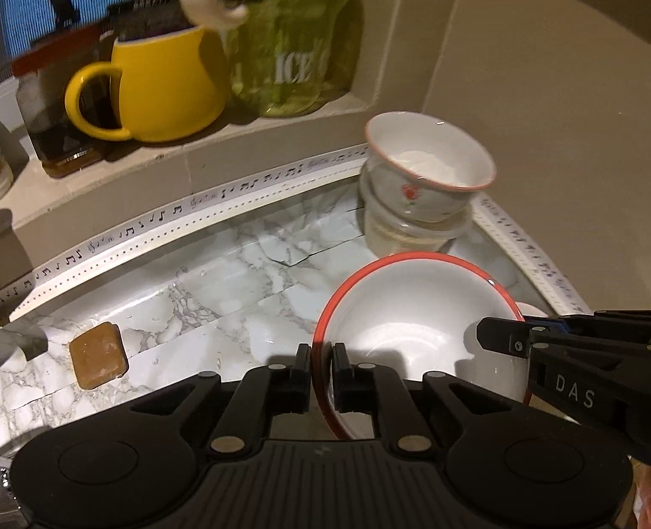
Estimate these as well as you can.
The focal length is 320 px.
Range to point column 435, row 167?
The range from the camera to point column 435, row 167 is 29.3 cm.
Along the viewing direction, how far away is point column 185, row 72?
Point column 185, row 72 has a depth from the camera of 16.8 cm.
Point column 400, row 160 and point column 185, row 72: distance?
Between point column 400, row 160 and point column 185, row 72, the distance is 21.1 cm.
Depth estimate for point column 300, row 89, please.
Point column 300, row 89 appears at a camera distance of 23.0 cm.
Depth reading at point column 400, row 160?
Seen from the camera, point column 400, row 160 lies at a depth of 29.7 cm.
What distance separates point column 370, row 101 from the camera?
Seen from the camera, point column 370, row 101 lies at a depth of 28.2 cm.
